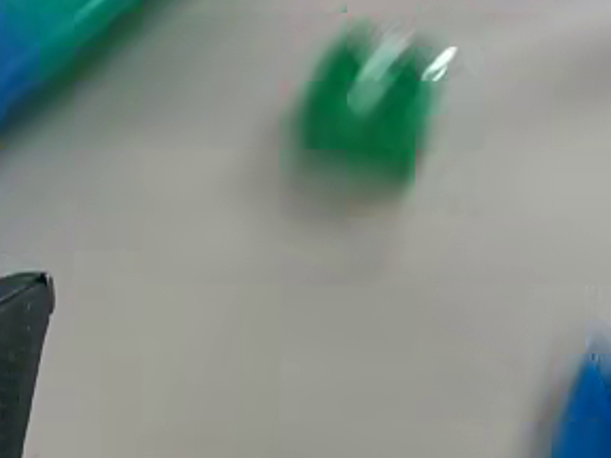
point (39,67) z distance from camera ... 20.1 cm
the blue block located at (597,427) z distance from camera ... 16.3 cm
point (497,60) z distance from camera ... 25.5 cm
